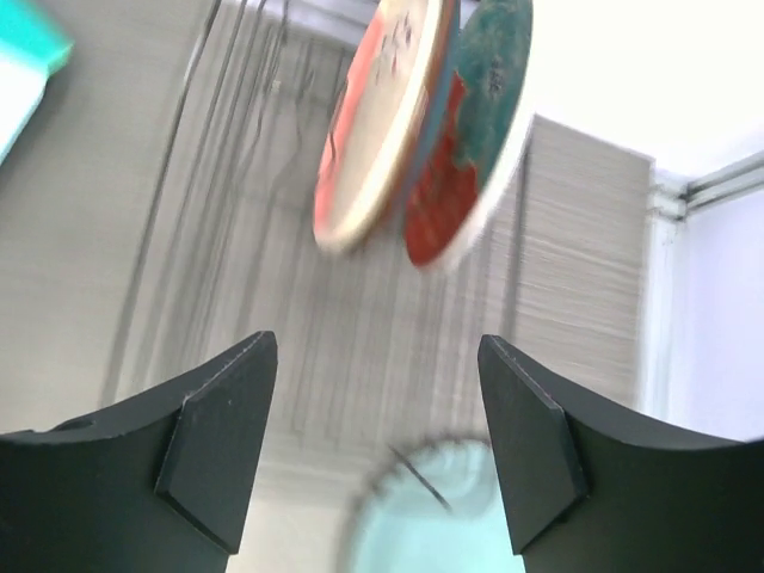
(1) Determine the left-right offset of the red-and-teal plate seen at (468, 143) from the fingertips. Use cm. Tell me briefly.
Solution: About 7 cm right.
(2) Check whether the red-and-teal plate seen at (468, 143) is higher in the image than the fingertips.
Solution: Yes.
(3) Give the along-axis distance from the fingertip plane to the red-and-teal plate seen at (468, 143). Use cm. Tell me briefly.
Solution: Roughly 23 cm.
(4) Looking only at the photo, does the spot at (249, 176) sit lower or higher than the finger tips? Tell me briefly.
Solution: In the photo, the spot at (249, 176) appears higher than the finger tips.
